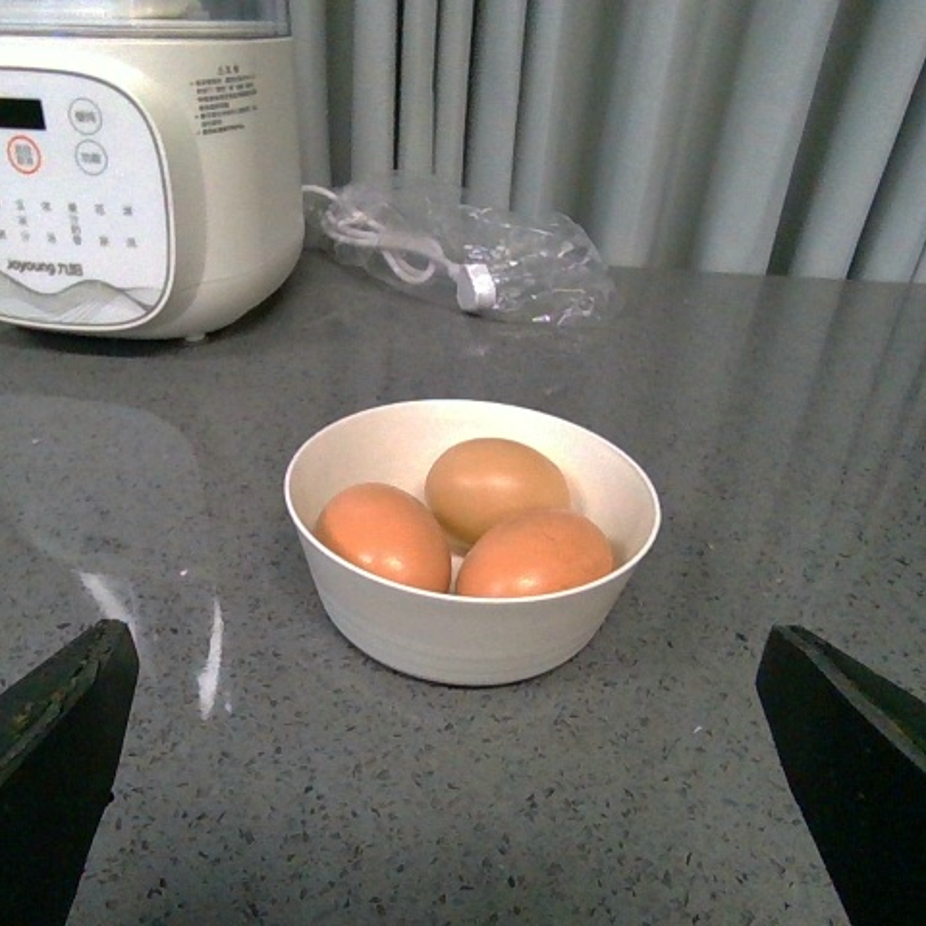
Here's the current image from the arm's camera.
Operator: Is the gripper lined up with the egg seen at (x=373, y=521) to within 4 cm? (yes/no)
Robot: no
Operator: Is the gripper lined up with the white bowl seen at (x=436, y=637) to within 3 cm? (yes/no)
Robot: no
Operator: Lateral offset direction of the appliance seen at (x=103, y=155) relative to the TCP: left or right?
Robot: left
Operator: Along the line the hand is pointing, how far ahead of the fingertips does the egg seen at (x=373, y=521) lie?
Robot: 12.4 cm
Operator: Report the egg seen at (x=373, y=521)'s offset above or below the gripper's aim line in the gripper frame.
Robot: down by 6.4 cm
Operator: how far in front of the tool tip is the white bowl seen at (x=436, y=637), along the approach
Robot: 9.0 cm
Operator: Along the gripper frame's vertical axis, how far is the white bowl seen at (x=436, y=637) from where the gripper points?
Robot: down by 8.0 cm
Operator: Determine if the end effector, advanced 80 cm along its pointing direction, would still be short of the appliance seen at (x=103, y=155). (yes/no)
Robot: no
